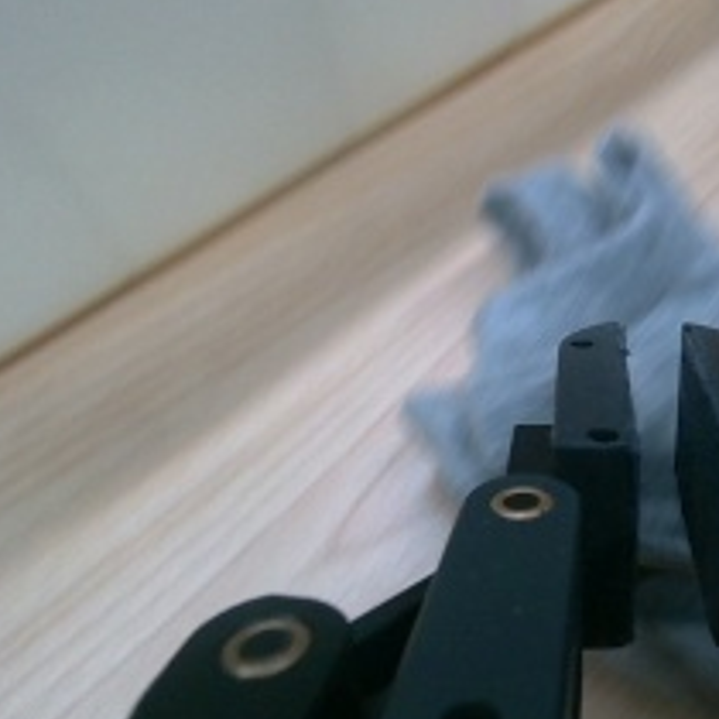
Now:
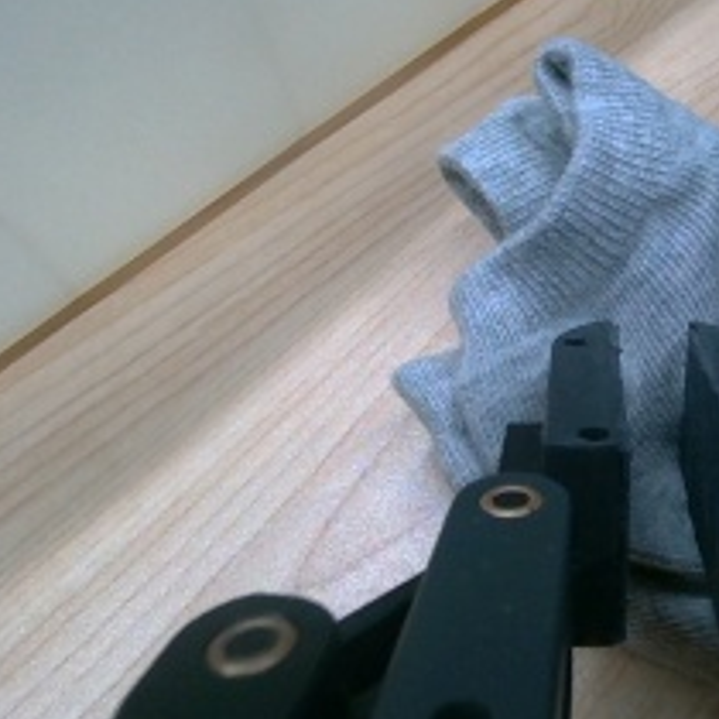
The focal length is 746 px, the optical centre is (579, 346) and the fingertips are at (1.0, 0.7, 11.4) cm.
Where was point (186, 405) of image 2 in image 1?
[230, 385]
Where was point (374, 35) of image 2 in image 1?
[428, 50]
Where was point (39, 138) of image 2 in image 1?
[123, 123]
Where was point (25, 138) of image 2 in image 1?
[111, 122]
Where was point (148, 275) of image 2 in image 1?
[201, 258]
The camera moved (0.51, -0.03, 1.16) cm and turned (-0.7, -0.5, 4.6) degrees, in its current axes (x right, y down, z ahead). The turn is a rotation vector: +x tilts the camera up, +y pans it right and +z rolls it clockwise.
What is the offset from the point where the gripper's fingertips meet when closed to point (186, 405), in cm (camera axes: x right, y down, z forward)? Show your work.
In image 1: (230, 385)
Lens distortion: small
Corrected for the turn = (230, 385) rotated by (0.7, 0.5, -4.6) degrees = (242, 403)
Parallax in x = 242 - 186 = 56 px
Pixels from centre = 242 - 579 = -337 px
Depth = (focal length · move right - pixels from centre · move ahead) / parallax = (746 · 0.51 - (-337) · 1.16) / 56 = (380.46 - (-390.92)) / 56 = 771.38 / 56 = 13.8 cm
Right of the camera = (x - centre x) · depth / focal length = (186 - 579) · 13.8 / 746 = -7.3 cm
Down from the camera = (y - centre y) · depth / focal length = (405 - 346) · 13.8 / 746 = 1.1 cm
From the fingertips = (right, down, depth) - fingertips = (-7.3, 1.1, 13.8) - (1.0, 0.7, 11.4) = (-8.3, 0.4, 2.4) cm
Would the fingertips close on that exact spot? no
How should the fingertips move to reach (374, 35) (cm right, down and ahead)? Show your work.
In image 1: (428, 50)
Lens distortion: small
Corrected for the turn = (428, 50) rotated by (0.7, 0.5, -4.6) degrees = (410, 53)
Parallax in x = 410 - 374 = 36 px
Pixels from centre = 410 - 579 = -169 px
Depth = (focal length · move right - pixels from centre · move ahead) / parallax = (746 · 0.51 - (-169) · 1.16) / 36 = (380.46 - (-196.04)) / 36 = 576.5 / 36 = 16.0 cm
Right of the camera = (x - centre x) · depth / focal length = (374 - 579) · 16.0 / 746 = -4.4 cm
Down from the camera = (y - centre y) · depth / focal length = (35 - 346) · 16.0 / 746 = -6.7 cm
From the fingertips = (right, down, depth) - fingertips = (-4.4, -6.7, 16.0) - (1.0, 0.7, 11.4) = (-5.4, -7.4, 4.6) cm
Would the fingertips close on that exact spot? no
